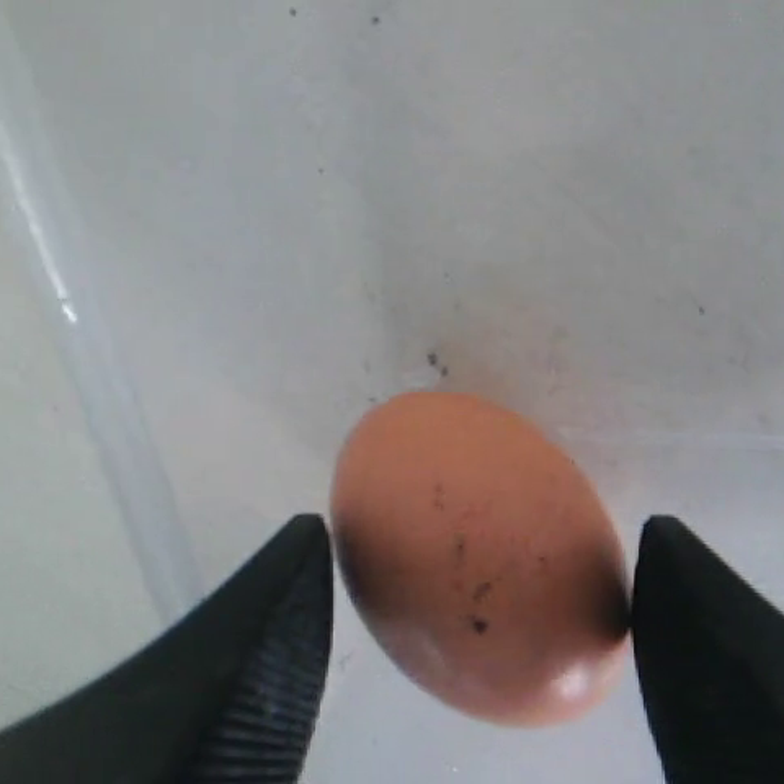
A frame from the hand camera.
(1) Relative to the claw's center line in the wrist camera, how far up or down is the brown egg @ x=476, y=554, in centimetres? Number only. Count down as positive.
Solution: -0.6
